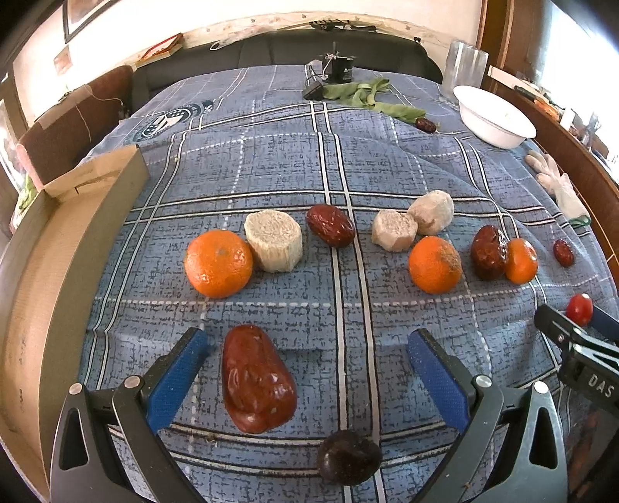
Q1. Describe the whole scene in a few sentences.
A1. A robot gripper with blue pads reaches over a cloth-covered table where orange fruits, reddish-brown dried fruits and pale cut chunks are spread out. An open cardboard box is on the left, and a white bowl, a clear container and some green leaves are toward the back. Dark seating and a pale wall are visible behind the table.

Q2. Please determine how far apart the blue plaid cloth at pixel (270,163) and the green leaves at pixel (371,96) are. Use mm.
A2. Close to 229 mm.

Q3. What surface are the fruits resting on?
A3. They are resting on a table covered with a blue cloth patterned with pale and dark lines.

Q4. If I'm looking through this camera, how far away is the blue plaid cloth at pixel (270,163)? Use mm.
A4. It's 189 mm away.

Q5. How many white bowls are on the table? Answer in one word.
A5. One

